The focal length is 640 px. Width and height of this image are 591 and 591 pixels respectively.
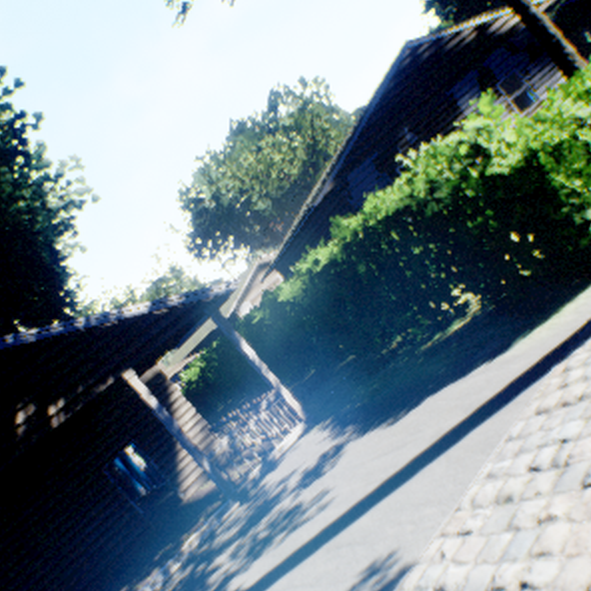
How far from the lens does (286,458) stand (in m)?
13.4

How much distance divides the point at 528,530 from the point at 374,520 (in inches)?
105

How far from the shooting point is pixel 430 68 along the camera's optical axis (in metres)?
24.8

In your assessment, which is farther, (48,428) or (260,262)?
(260,262)

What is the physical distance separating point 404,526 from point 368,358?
10.3 m

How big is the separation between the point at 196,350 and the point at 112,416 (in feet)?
148

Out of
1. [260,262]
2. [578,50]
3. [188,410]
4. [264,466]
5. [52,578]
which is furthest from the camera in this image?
[578,50]

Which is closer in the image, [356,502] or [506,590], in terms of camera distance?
[506,590]

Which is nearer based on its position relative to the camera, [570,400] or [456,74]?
[570,400]

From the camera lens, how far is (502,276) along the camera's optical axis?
33.8 feet

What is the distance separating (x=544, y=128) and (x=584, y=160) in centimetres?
79

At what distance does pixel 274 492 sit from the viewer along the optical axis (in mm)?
11674

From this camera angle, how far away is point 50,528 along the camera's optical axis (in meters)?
15.6

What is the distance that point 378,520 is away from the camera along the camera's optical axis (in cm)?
721

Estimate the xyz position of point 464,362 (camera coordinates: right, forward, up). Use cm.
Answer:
(268, 1031, -113)

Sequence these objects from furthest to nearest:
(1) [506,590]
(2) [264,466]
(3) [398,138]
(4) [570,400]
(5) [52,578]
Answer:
(3) [398,138]
(5) [52,578]
(2) [264,466]
(4) [570,400]
(1) [506,590]

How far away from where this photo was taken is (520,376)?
8.06 m

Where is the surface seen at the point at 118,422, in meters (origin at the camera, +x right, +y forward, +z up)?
(-4.98, 17.40, -3.62)

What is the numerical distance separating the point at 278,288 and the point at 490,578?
13342 millimetres

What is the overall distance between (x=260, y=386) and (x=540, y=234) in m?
18.1

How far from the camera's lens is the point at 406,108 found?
2448cm

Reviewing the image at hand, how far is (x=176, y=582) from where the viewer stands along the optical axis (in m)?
11.0

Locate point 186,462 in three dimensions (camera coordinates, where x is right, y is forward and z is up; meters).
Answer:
(-3.16, 17.83, -4.86)
